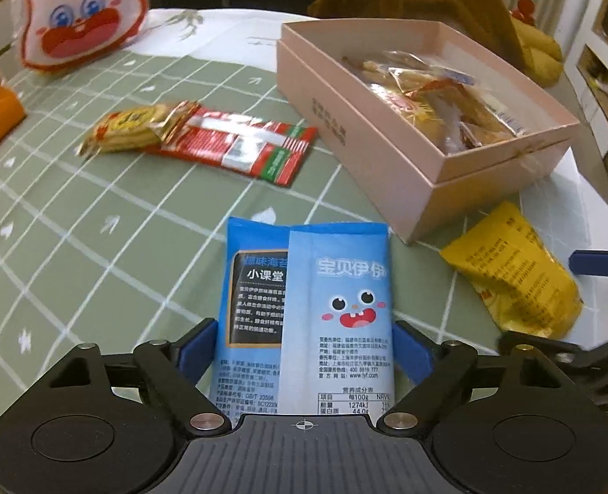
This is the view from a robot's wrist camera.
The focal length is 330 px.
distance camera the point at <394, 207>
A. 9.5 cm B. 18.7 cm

B.

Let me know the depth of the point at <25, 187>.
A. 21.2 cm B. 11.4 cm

A.

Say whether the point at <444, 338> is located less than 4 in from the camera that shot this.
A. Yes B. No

B.

